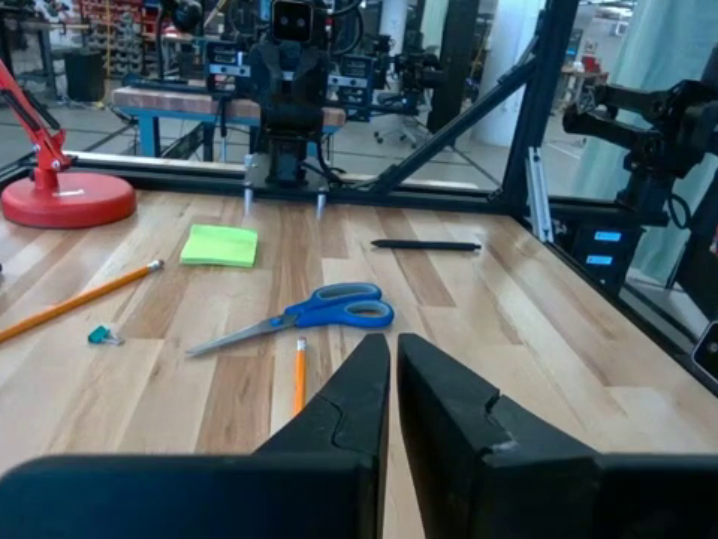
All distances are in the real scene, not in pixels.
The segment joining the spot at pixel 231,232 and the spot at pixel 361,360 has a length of 50 centimeters.
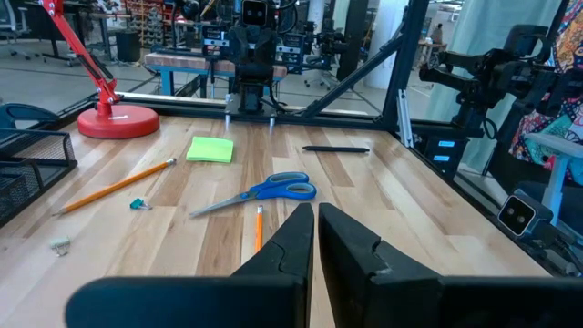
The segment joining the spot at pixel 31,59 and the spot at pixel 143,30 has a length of 179 centimeters.
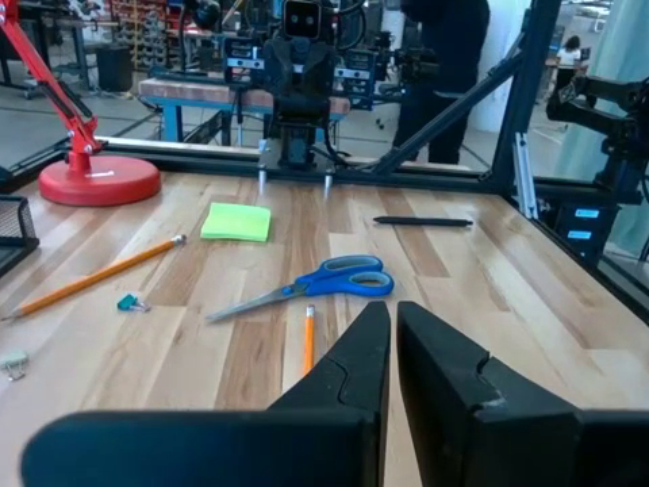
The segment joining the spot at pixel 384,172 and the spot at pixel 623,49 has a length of 240 centimeters.
